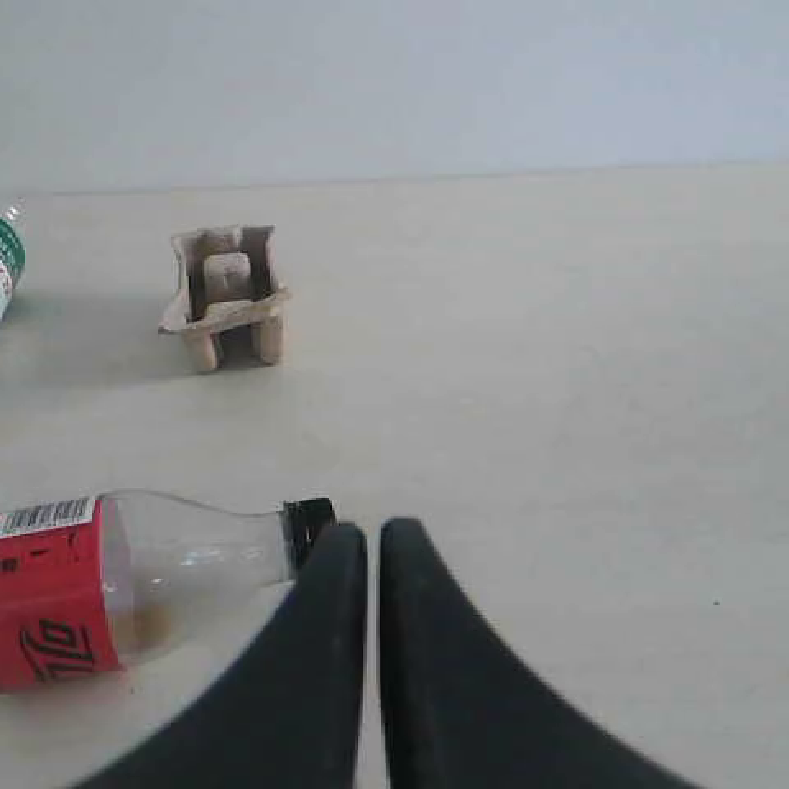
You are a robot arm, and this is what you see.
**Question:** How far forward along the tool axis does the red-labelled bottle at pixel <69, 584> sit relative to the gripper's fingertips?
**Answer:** 128 mm

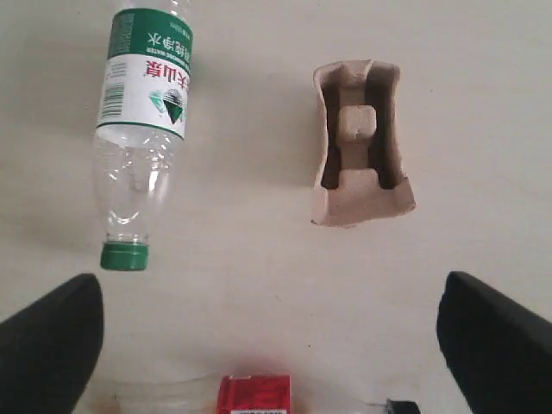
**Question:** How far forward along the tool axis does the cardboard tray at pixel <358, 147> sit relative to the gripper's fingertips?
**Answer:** 197 mm

